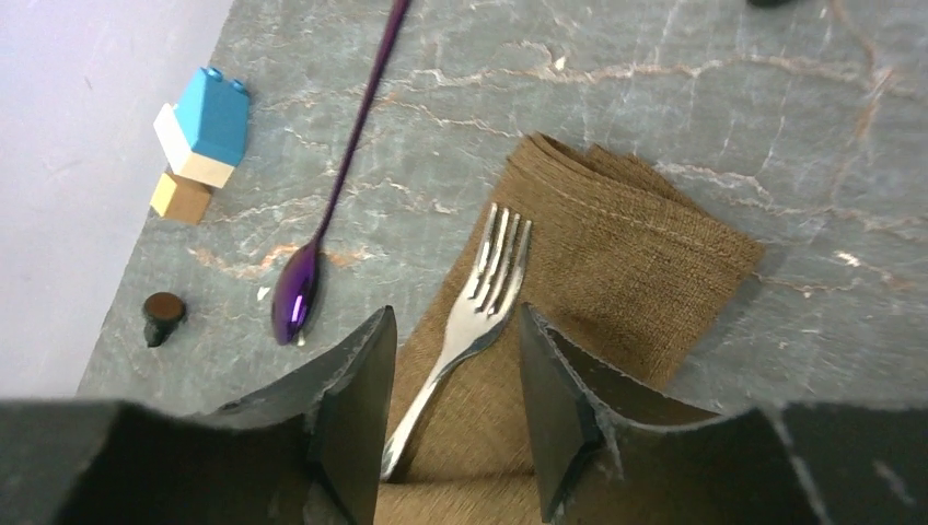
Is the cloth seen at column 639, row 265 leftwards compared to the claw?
No.

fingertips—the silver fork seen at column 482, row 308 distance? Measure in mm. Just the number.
29

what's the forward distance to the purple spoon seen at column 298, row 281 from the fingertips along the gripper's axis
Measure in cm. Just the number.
6.9

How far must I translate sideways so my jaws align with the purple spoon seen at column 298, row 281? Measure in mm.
left by 85

